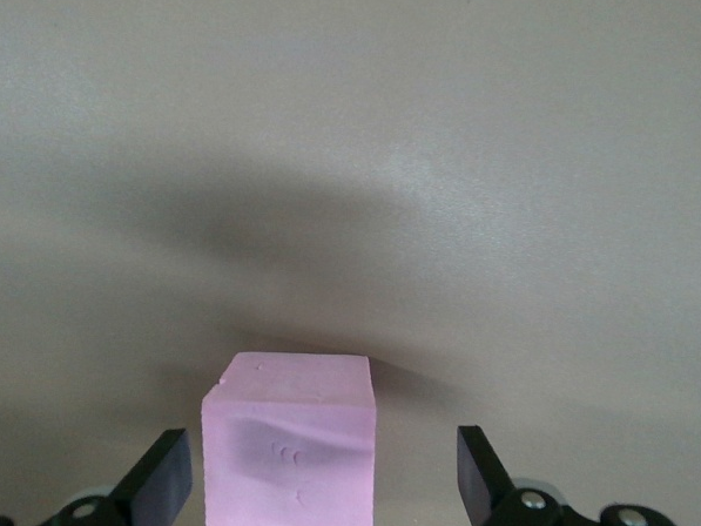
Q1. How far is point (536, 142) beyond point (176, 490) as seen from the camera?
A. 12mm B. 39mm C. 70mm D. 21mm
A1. C. 70mm

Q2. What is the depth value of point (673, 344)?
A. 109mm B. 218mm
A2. B. 218mm

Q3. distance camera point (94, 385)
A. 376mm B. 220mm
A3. B. 220mm

